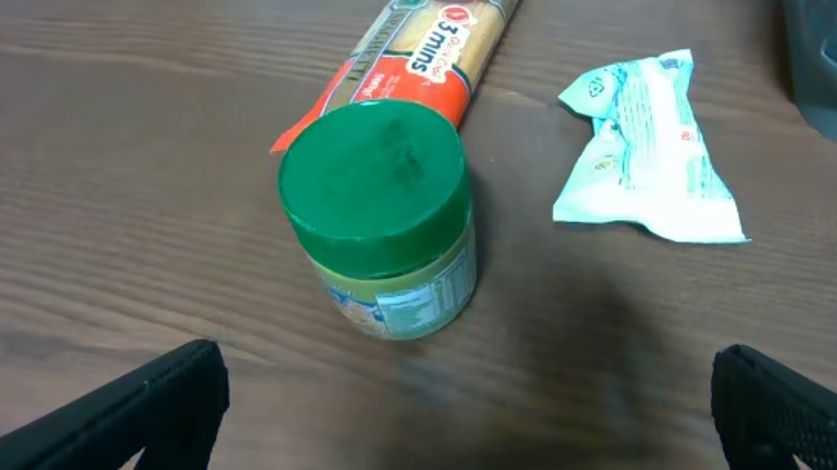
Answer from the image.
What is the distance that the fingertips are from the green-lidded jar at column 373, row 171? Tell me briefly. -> Estimated at 0.092 m.
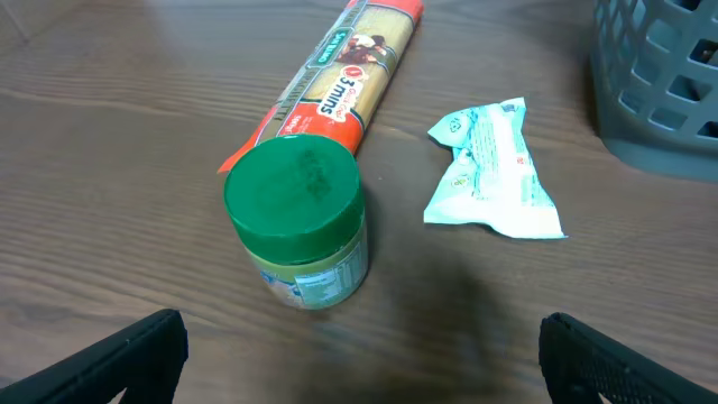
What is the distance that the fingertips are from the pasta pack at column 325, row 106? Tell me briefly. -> Estimated at 0.220 m.
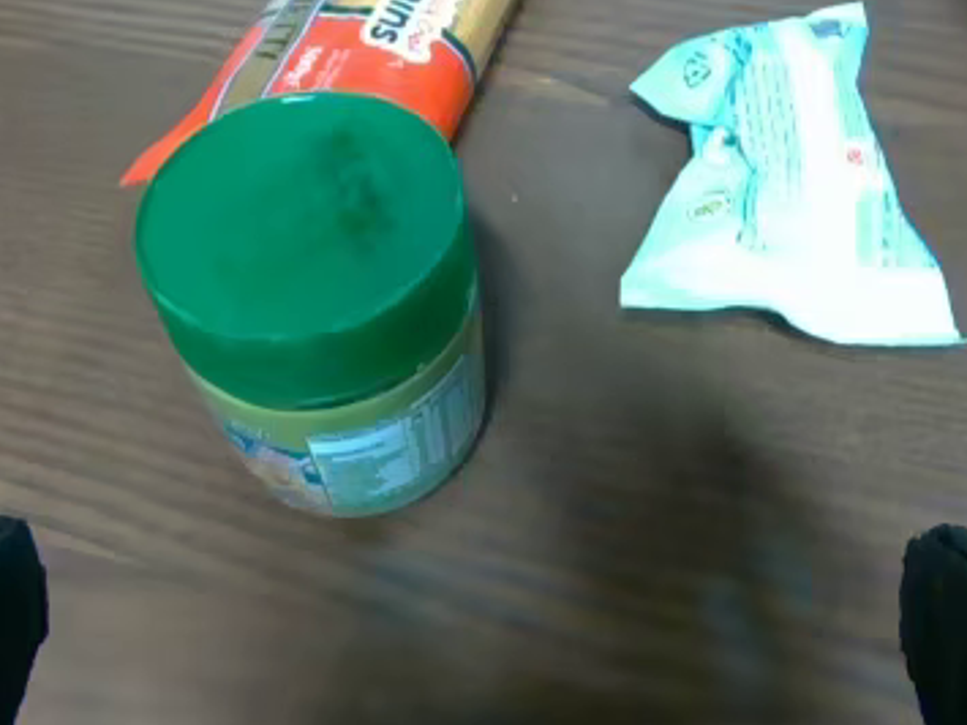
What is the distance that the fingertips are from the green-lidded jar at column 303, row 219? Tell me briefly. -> Estimated at 0.092 m.
